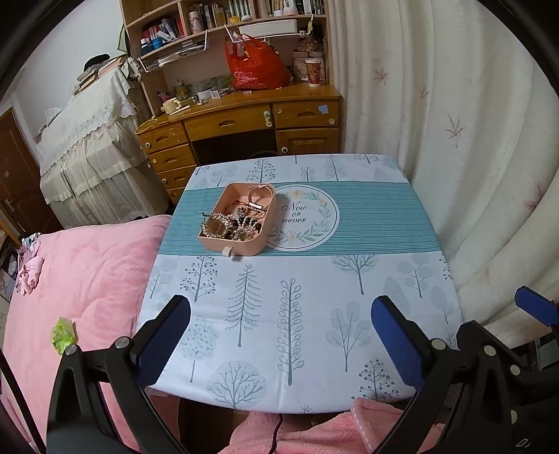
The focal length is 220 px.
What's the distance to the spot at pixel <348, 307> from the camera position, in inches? Approximately 13.7 in
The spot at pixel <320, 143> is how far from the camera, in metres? Approximately 1.078 m
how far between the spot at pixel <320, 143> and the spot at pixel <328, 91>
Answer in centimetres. Approximately 30.1 cm
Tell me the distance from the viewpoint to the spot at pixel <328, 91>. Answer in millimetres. Approximately 913 mm
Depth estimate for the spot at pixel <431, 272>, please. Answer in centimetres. Approximately 35.5 cm
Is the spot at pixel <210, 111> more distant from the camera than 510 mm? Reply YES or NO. YES
